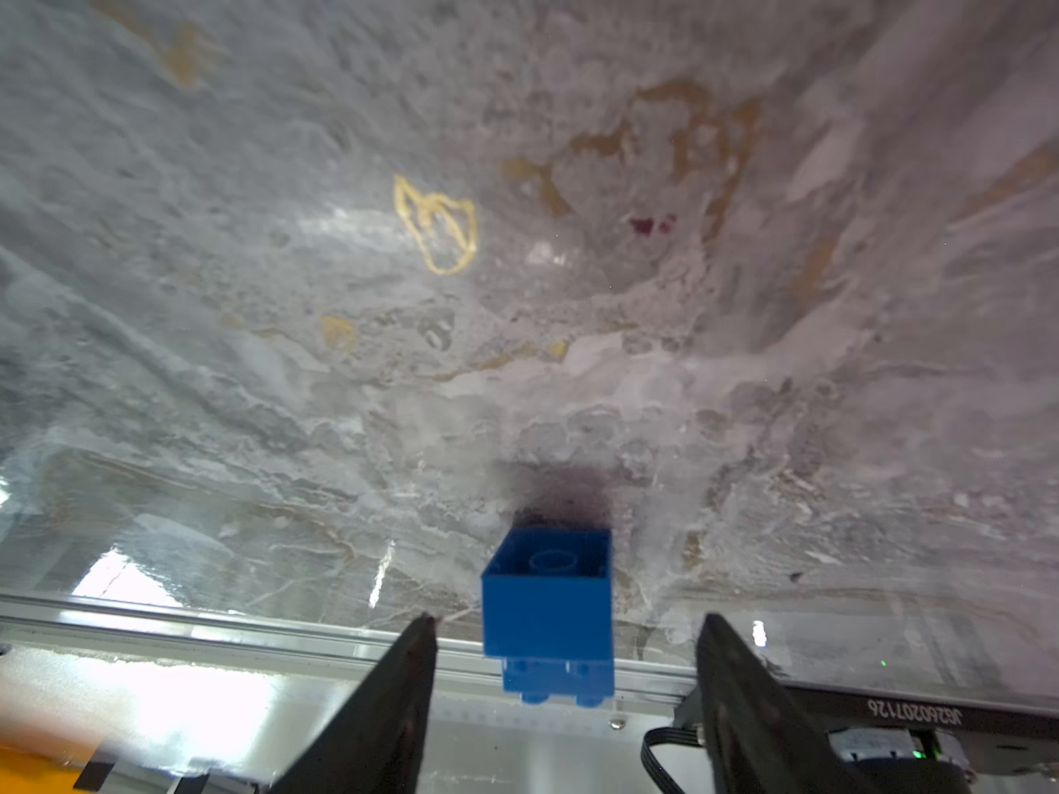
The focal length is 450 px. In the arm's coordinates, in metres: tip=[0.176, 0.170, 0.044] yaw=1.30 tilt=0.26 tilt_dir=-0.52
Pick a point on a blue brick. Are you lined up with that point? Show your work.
Blue brick: at (547, 605)
Where the gripper would land: (567, 583)
Offset right in the image ≈ -0.004 m
Offset up in the image ≈ -0.006 m
Image right, in the arm's axes = (cos(yaw), sin(yaw)) = (cos(1.30), sin(1.30)) = (0.267, 0.964)
Image up, in the arm's axes = (-sin(yaw), cos(yaw)) = (-0.964, 0.267)
Move = offset right · image right + offset up · image up = -0.004 · (0.267, 0.964) + (-0.006) · (-0.964, 0.267) = (0.005, -0.005) m
Goal = tip + move = (0.176, 0.170) + (0.005, -0.005) = (0.181, 0.165) m
Length of the move = √(0.005² + (-0.005)²) = 0.007 m
Lined up (within 0.02 m)? 0.007 < 0.02, so yes
